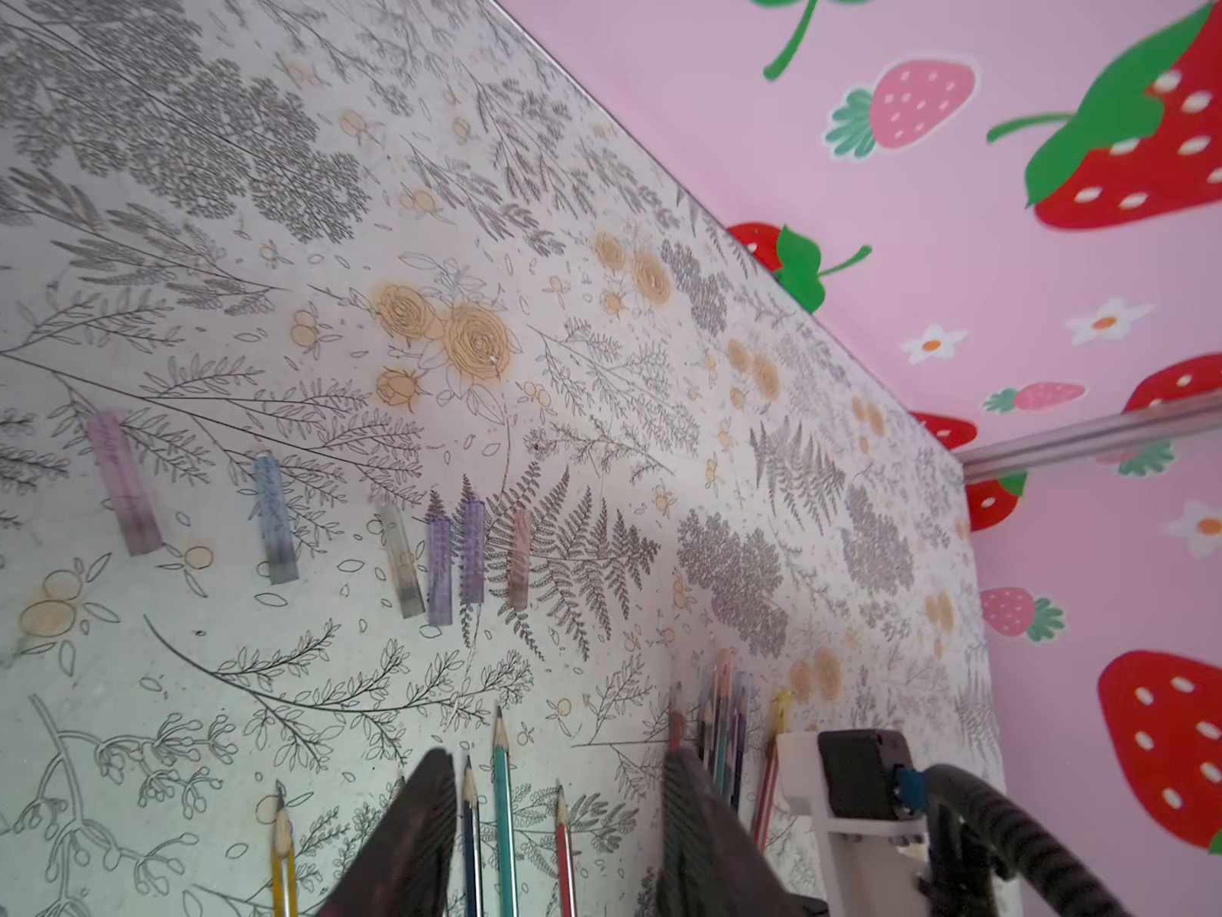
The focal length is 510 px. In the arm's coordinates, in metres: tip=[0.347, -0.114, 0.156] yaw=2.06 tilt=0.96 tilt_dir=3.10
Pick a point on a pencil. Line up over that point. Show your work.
Pencil: at (499, 737)
Spot straight below the gripper: (355, 708)
Gap right in the image ≈ 0.064 m
Gap up in the image ≈ -0.015 m
Image right, in the arm's axes = (cos(yaw), sin(yaw)) = (cos(2.06), sin(2.06)) = (-0.470, 0.883)
Image up, in the arm's axes = (-sin(yaw), cos(yaw)) = (-0.883, -0.470)
Move = gap right × image right + gap up × image up = 0.064 × (-0.470, 0.883) + (-0.015) × (-0.883, -0.470) = (-0.017, 0.064) m
New position = tip + move = (0.347, -0.114) + (-0.017, 0.064) = (0.330, -0.050) m
Length of the move = √((-0.017)² + 0.064²) = 0.066 m
Lined up before moving (within 0.02 m)? 0.066 ≥ 0.02, so no
